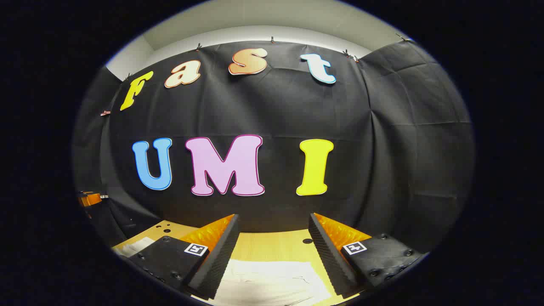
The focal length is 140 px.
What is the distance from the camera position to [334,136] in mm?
678

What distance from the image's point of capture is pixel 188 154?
56.7 cm

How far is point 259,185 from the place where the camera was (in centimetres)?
64.1

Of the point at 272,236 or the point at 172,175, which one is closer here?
the point at 172,175

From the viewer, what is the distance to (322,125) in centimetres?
66.1

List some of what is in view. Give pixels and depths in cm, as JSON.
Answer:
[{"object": "table", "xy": [276, 244], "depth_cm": 60.3}]

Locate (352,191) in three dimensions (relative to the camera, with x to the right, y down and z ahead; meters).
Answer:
(0.510, 0.257, 0.738)

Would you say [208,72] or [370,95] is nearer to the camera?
[208,72]

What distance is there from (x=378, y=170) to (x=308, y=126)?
0.583 meters

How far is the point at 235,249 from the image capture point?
0.544m

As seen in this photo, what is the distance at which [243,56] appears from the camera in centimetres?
56.1

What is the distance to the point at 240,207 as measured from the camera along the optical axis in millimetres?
640

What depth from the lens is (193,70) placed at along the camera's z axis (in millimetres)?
535

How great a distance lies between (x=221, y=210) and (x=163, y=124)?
60.2 centimetres

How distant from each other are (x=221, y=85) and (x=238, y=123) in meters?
0.256

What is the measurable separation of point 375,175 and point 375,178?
26 mm

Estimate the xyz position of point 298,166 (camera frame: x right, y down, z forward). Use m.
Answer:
(0.125, 0.056, 0.662)
